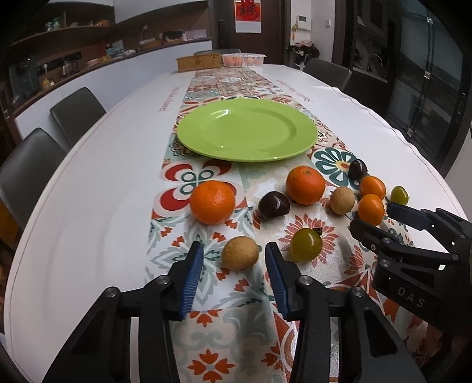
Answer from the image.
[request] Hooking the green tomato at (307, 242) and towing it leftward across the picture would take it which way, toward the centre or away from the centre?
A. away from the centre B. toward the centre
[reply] B
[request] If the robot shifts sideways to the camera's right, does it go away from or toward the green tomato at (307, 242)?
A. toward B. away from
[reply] A
